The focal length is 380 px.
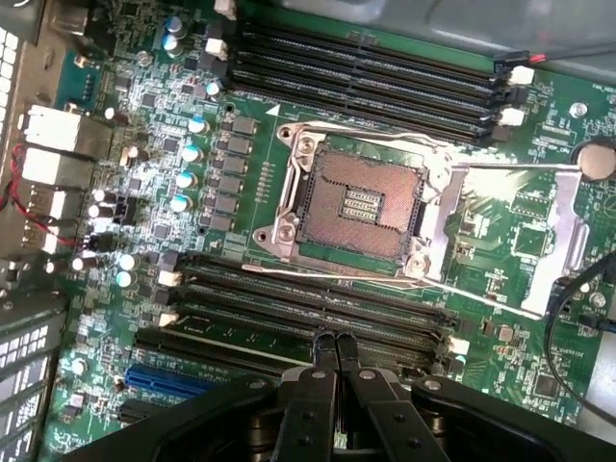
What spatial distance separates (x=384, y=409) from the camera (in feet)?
0.285

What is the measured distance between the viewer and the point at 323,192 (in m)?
0.199

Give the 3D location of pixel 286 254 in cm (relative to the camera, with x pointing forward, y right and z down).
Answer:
(20.1, -1.1, 1.0)

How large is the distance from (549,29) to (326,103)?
10.4 cm

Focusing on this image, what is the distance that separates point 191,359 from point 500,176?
0.622 ft

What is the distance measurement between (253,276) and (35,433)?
0.149 meters

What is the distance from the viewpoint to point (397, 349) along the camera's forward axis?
0.656ft

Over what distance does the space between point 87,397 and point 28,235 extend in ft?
0.311

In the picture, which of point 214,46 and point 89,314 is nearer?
point 214,46

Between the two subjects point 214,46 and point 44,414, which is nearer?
point 214,46

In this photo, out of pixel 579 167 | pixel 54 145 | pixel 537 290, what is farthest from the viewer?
pixel 579 167

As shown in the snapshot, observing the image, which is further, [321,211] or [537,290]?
[321,211]

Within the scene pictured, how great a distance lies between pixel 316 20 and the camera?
0.197 meters

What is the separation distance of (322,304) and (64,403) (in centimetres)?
15.5

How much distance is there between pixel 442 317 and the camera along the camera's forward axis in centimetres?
19.6

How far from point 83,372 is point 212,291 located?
0.085 metres

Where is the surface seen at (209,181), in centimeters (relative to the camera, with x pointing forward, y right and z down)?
(20.1, -5.2, -2.9)

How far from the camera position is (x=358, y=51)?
0.195 metres

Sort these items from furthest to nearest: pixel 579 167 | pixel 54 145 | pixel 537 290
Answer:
pixel 579 167 → pixel 54 145 → pixel 537 290

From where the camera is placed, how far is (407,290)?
20.1 cm

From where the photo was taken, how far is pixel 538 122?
0.645 feet

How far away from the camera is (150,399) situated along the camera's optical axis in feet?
0.684

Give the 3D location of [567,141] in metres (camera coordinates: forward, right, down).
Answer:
(0.196, 0.136, -0.050)
